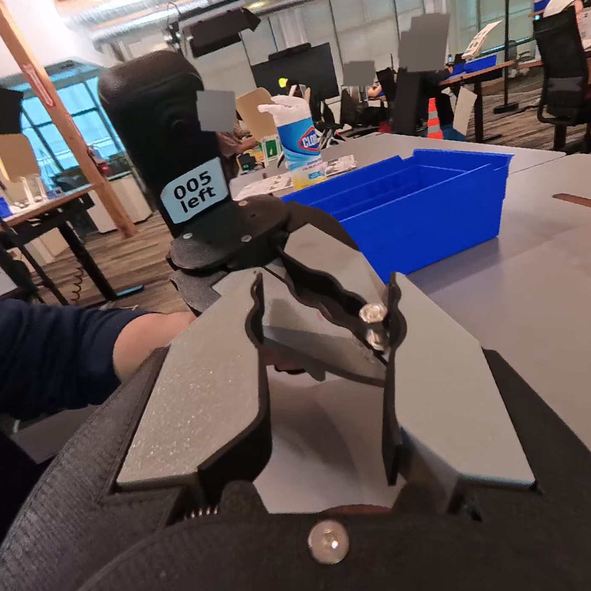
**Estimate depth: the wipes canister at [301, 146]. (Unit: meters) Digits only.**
0.771

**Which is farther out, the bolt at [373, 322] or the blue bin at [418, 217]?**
blue bin

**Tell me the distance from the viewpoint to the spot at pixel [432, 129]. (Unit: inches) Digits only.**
126.0

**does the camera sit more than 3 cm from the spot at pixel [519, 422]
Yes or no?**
yes

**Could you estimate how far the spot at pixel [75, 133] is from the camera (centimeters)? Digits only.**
449.0

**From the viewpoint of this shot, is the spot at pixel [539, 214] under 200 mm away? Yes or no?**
no

